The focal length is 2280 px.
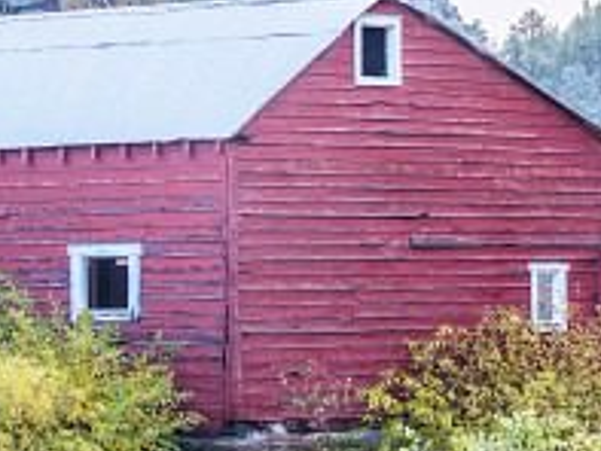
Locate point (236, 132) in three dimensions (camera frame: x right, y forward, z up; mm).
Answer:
(-783, 28485, 1152)

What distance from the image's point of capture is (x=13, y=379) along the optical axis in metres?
25.6

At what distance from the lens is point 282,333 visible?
29032 millimetres

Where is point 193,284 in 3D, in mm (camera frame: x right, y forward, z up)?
(-1331, 29015, -750)

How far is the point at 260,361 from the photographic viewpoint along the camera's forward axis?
28.9 meters

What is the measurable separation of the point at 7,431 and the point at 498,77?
9.00 metres

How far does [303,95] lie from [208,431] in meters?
4.43

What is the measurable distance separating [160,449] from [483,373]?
4084 mm

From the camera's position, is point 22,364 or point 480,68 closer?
point 22,364

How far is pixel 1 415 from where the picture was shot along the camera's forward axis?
25.6 metres

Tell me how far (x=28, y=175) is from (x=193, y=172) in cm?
264

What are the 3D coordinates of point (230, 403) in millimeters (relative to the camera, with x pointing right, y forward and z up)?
(-863, 28646, -2224)

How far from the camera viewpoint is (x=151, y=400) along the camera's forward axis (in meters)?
27.4

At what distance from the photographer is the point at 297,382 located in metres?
29.1

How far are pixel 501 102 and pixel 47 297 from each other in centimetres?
660

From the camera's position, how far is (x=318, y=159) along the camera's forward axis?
29.4 meters

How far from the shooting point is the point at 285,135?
2913cm

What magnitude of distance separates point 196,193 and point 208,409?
8.93 feet

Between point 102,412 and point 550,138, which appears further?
point 550,138

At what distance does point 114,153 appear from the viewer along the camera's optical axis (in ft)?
97.3
